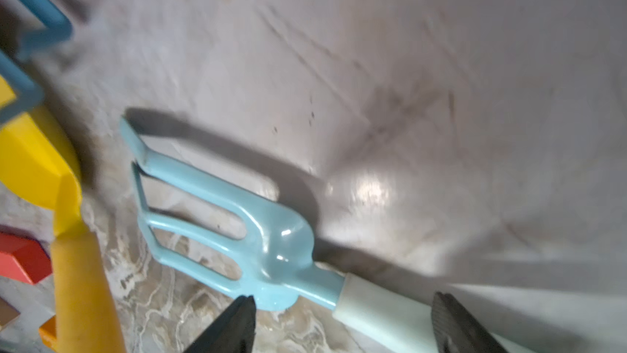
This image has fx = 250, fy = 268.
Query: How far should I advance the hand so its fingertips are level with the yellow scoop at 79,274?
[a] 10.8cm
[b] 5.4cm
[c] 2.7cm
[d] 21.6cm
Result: [c] 2.7cm
